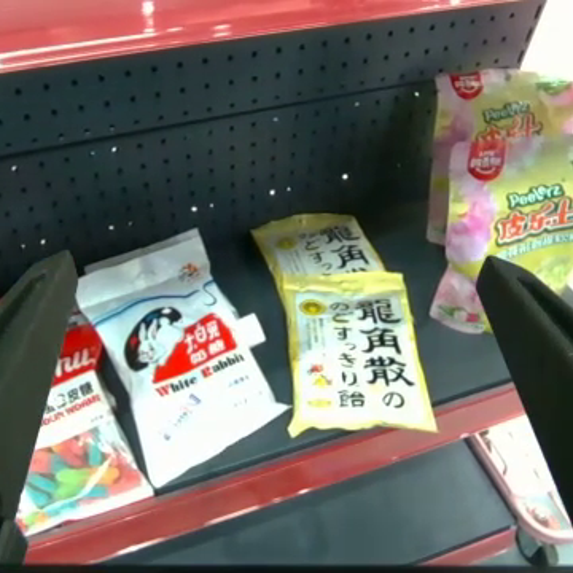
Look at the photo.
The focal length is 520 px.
**How broad is the snack bags at (352, 344)? Answer in a sentence.**
Side to side, the width of the snack bags at (352, 344) is about 0.121 m.

**Estimate the distance between the camera and the snack bags at (352, 344). Answer in a sentence.**
The snack bags at (352, 344) appear at a camera distance of 0.517 m.

